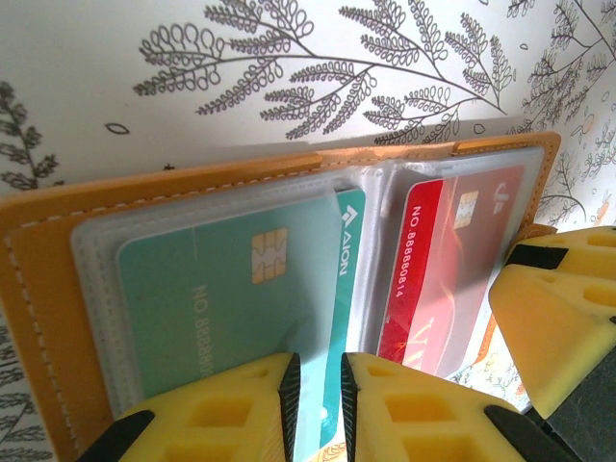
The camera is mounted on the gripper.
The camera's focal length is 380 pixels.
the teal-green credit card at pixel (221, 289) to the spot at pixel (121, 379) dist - 0.9 inches
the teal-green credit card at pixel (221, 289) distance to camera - 2.7 inches
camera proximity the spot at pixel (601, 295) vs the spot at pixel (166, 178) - the spot at pixel (166, 178)
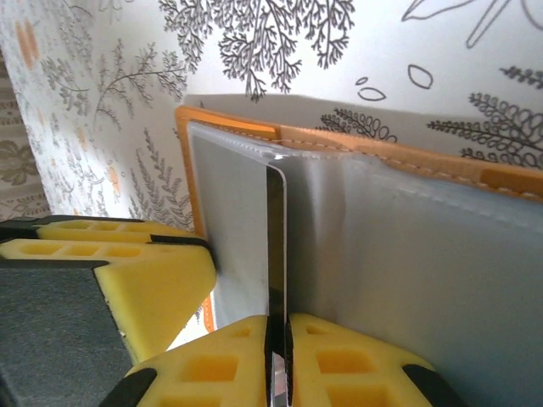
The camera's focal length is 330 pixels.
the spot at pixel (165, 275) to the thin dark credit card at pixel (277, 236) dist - 1.6 inches
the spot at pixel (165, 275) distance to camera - 4.0 inches
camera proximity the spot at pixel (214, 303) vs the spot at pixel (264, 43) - the spot at pixel (264, 43)
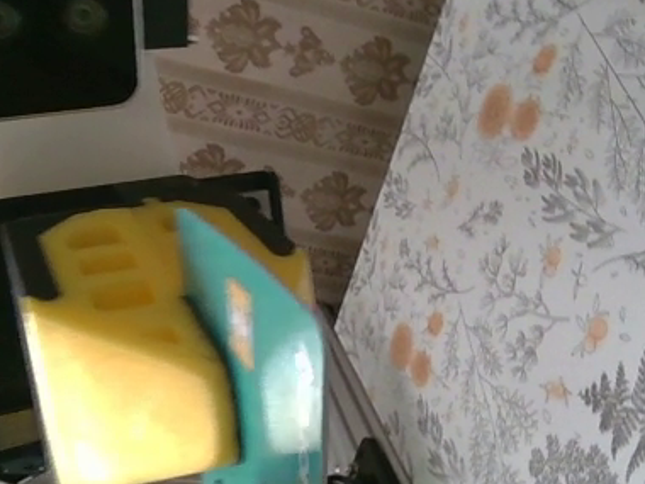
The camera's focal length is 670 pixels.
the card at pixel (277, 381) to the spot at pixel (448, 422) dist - 16.8 inches
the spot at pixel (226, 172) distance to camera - 26.8 inches
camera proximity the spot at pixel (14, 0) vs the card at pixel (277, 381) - the card at pixel (277, 381)
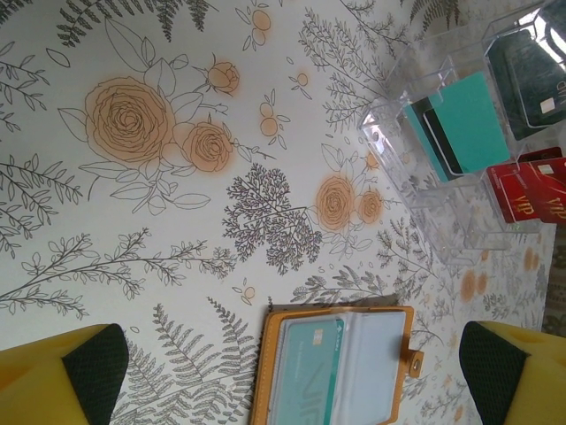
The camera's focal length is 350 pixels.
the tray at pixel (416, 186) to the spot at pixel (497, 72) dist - 4.3 inches
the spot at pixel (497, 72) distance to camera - 9.7 inches
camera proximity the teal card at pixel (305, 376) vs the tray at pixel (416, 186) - the teal card
